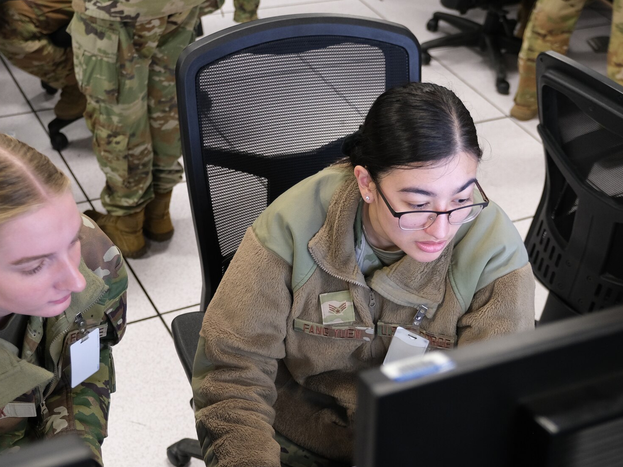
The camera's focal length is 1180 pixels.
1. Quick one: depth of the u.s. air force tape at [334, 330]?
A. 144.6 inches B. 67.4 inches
B
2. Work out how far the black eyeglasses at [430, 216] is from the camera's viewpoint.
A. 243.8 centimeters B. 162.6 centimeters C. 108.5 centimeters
B
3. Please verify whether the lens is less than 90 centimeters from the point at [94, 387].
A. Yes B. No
B
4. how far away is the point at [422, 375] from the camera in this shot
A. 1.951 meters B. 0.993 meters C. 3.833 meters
B
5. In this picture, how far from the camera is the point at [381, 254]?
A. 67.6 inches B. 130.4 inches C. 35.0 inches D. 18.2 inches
A
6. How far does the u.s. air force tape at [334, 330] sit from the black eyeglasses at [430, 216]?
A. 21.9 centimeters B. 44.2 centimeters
A
